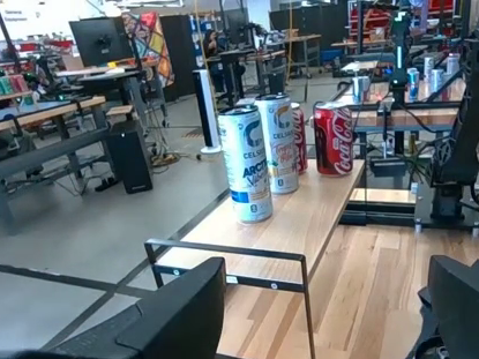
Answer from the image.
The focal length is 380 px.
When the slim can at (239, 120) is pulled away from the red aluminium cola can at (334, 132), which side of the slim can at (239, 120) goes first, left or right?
Left

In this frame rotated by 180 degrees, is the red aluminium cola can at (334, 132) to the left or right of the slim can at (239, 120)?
Left

